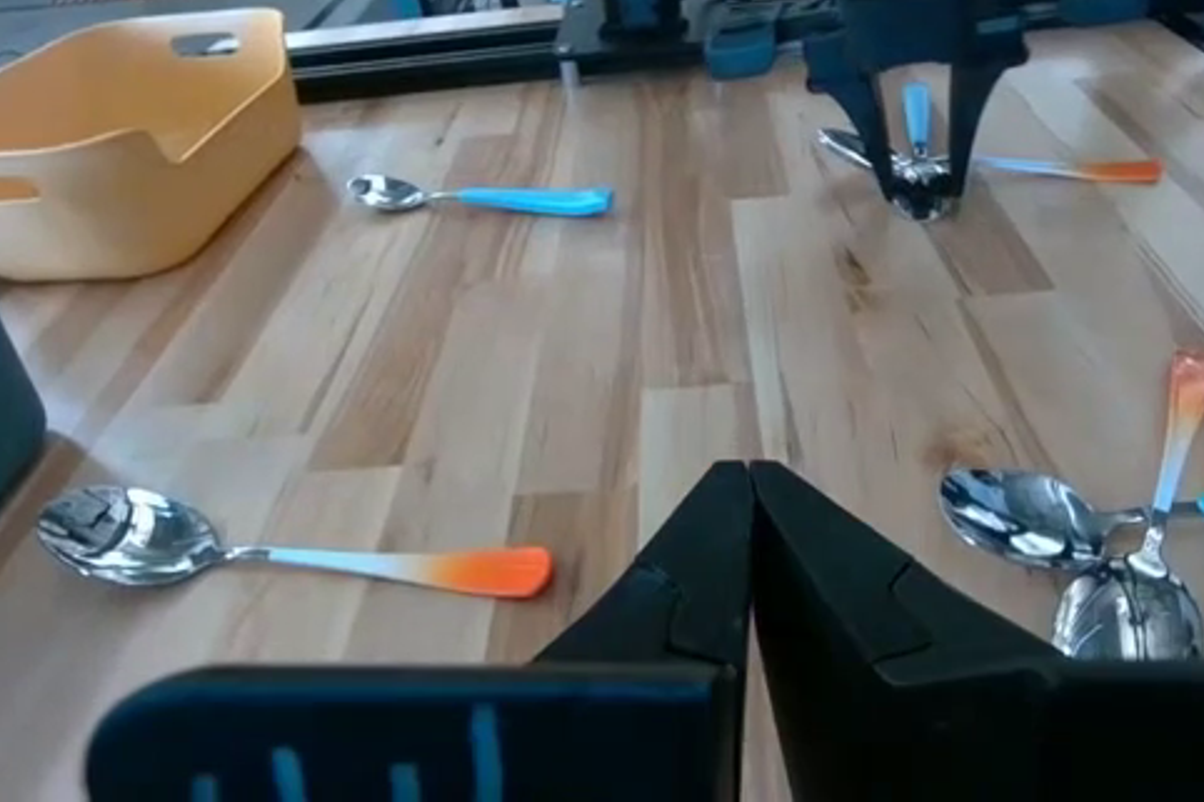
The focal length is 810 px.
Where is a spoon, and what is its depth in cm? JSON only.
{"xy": [126, 535], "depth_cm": 25.9}
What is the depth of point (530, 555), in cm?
25.6
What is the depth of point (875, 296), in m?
0.351
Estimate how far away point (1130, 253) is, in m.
0.356
